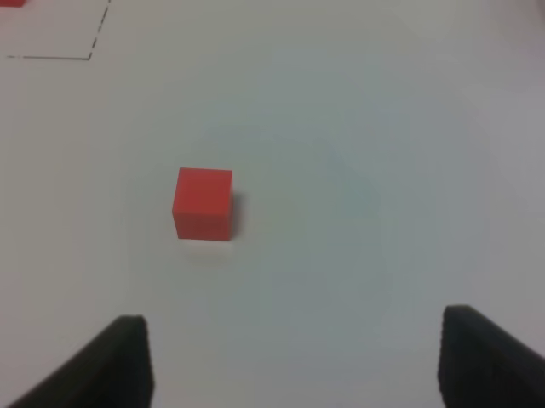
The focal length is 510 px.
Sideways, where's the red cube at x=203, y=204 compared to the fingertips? Close to 2.1in left.
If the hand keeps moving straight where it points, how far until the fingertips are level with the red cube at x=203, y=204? 9.8in.
